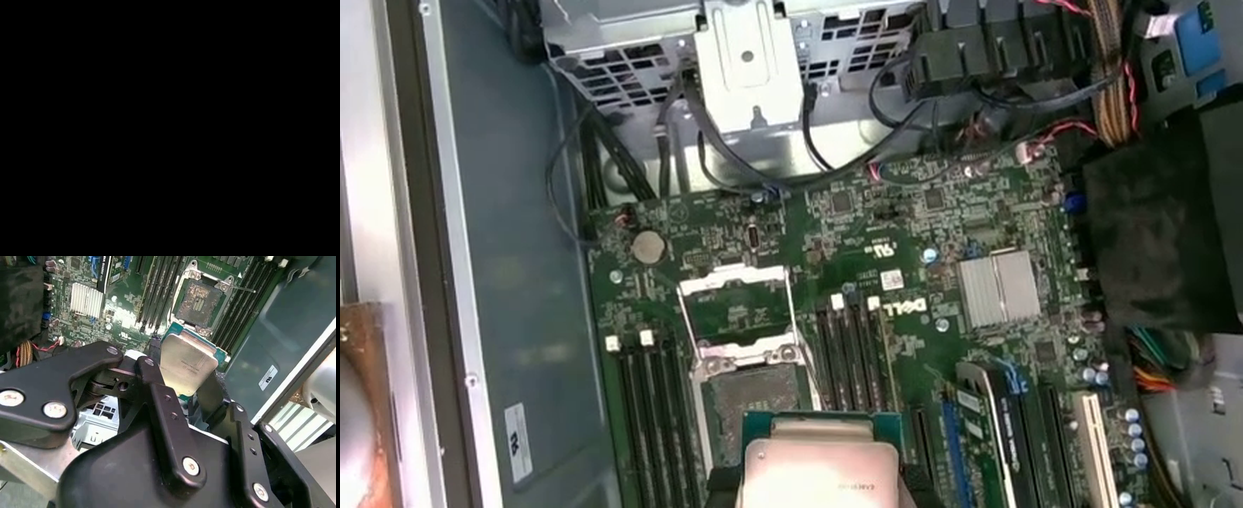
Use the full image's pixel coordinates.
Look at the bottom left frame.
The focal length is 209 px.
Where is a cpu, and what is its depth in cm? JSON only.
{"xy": [187, 359], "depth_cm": 14.4}
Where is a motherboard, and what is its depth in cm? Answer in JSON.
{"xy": [117, 315], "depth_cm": 32.5}
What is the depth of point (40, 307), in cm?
29.0
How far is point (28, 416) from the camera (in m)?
0.06
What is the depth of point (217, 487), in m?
0.07
